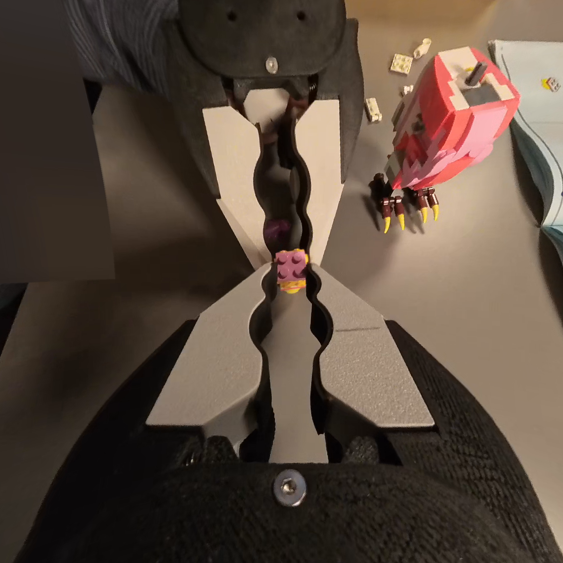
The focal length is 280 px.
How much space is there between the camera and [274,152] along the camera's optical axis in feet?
0.740

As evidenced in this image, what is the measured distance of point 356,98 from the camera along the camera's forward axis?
0.146m

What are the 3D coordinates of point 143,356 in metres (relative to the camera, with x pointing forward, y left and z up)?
(0.176, 0.084, -0.047)

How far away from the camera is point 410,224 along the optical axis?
0.667ft

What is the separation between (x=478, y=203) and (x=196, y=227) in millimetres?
209

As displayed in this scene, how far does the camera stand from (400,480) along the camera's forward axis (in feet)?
0.159

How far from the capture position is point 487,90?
0.412 ft

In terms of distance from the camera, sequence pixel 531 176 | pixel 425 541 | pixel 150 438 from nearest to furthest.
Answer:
pixel 425 541 < pixel 150 438 < pixel 531 176

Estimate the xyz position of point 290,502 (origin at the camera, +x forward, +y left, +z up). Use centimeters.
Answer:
(5.1, -0.2, -4.1)

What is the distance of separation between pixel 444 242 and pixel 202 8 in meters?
0.187

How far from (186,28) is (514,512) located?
0.600 ft

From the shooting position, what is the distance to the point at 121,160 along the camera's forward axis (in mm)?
225

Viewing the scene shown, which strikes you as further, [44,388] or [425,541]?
[44,388]

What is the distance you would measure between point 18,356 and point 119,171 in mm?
141

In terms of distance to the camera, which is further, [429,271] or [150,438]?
[429,271]

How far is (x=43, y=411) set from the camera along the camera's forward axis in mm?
167

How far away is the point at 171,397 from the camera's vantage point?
70mm

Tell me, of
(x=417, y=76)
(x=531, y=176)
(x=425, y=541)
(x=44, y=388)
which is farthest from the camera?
(x=417, y=76)

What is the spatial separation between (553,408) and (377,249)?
0.142 metres

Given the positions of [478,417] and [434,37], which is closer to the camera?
[478,417]

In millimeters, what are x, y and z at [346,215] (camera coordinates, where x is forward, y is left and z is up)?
(206, -48, 47)

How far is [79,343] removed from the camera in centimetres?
18.0

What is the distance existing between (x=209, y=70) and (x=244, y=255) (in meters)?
0.101
